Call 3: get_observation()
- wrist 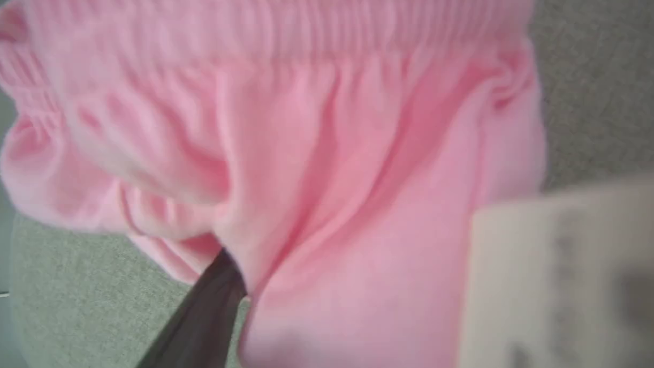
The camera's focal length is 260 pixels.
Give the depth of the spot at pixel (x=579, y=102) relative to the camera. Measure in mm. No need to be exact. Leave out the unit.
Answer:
91
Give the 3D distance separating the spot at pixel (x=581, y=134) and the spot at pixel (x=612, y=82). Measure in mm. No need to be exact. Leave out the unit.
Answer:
27
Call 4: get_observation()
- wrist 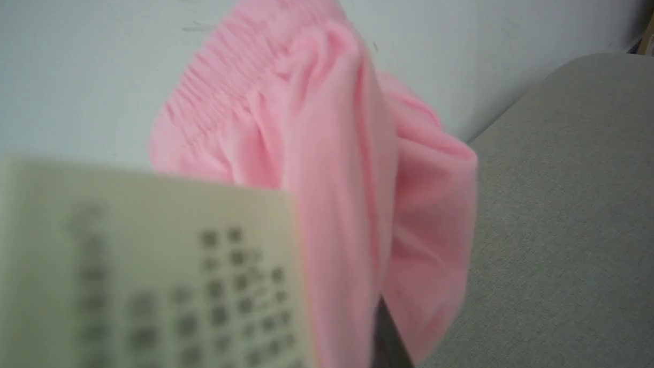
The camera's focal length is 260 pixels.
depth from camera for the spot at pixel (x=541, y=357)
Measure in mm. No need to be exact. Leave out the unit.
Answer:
237
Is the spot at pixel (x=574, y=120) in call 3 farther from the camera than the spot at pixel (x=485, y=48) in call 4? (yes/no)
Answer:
no
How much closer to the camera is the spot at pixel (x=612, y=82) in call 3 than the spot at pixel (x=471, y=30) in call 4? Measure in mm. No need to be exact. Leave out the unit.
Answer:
276
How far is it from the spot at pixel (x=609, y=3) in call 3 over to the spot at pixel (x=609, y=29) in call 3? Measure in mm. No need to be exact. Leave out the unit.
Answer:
11
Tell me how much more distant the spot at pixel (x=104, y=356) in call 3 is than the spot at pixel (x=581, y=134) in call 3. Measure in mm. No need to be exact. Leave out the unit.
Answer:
62
